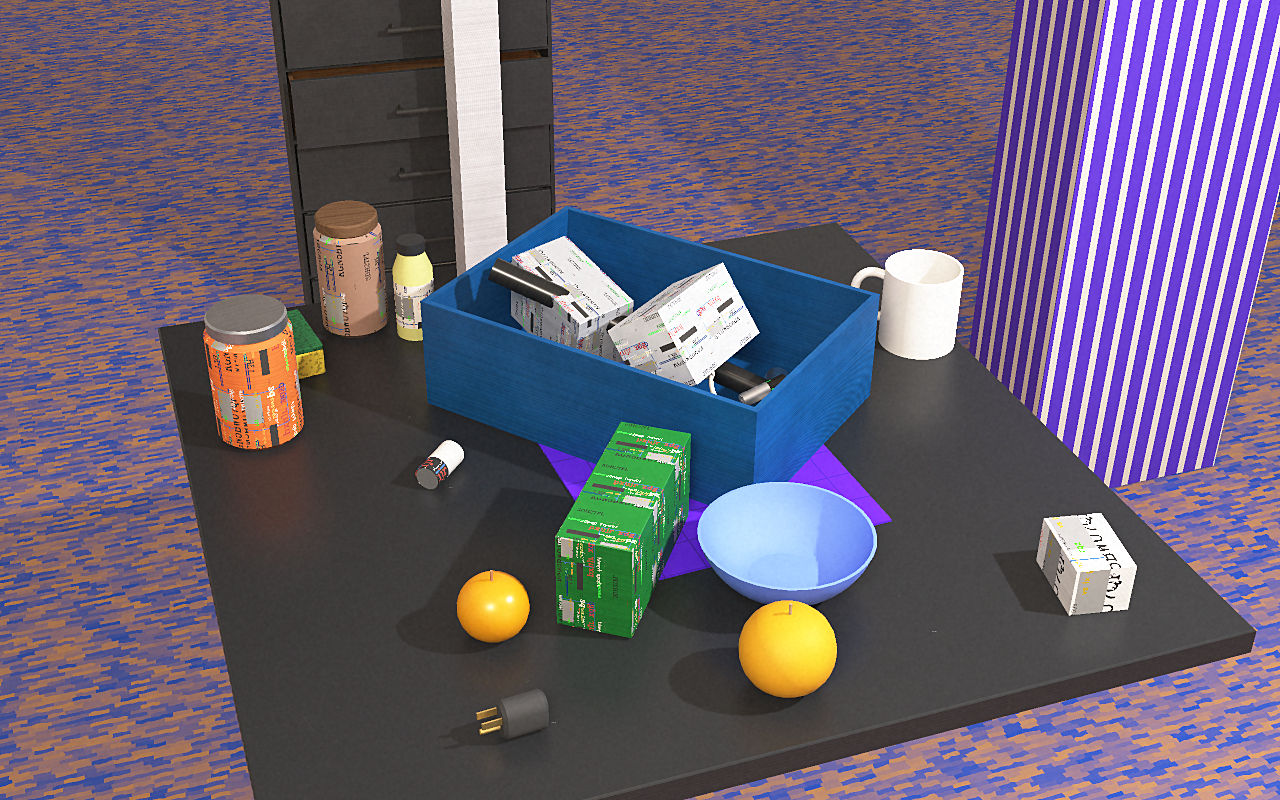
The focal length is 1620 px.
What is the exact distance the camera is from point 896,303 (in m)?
1.739

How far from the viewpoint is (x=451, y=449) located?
5.125 ft

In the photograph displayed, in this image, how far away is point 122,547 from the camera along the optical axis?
2.742 m

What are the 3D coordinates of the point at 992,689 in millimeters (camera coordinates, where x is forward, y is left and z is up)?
(1318, -287, -236)

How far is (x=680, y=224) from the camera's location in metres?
3.803

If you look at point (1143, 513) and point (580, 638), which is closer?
point (580, 638)

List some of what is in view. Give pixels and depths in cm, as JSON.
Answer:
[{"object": "mug", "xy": [917, 306], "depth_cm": 172.7}, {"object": "bowl", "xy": [786, 542], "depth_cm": 146.6}]

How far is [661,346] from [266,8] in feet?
12.912

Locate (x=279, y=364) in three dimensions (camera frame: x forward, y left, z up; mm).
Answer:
(1560, 347, 34)

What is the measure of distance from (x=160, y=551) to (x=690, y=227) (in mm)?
1553

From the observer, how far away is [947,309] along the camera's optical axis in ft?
5.692

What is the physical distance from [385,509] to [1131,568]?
2.210 feet

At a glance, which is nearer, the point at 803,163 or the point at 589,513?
the point at 589,513

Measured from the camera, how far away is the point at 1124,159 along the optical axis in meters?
2.529

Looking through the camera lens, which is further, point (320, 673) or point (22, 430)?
point (22, 430)

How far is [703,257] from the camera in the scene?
172.0 cm

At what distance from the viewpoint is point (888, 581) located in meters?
1.435

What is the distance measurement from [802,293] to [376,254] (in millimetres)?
461
